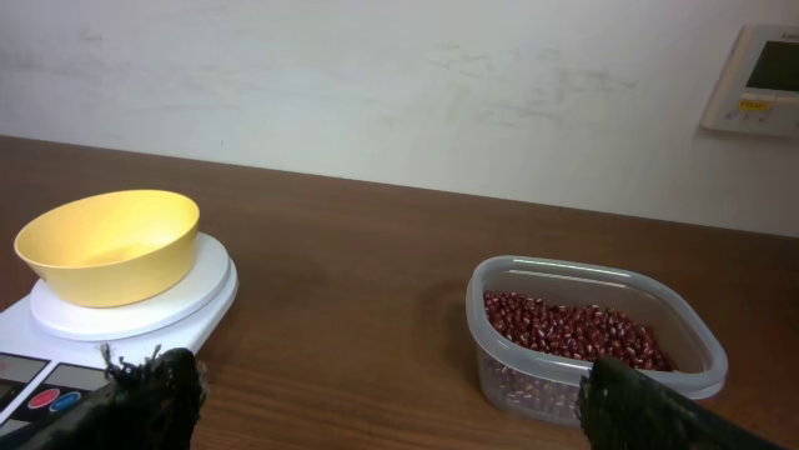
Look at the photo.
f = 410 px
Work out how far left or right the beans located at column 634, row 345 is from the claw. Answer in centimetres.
right: 17.6
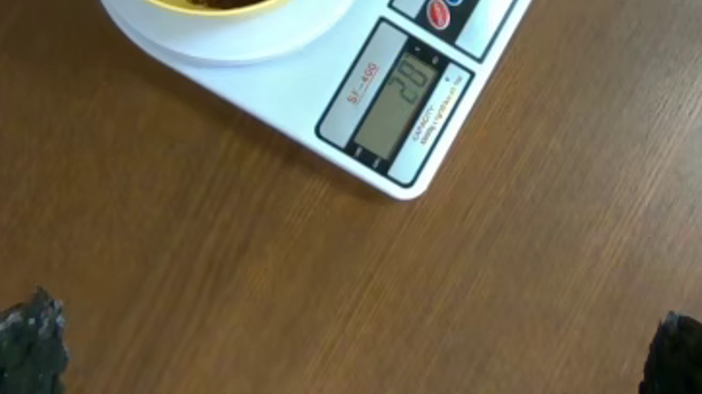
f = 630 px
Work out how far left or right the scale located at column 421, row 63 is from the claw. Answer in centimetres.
right: 2.8
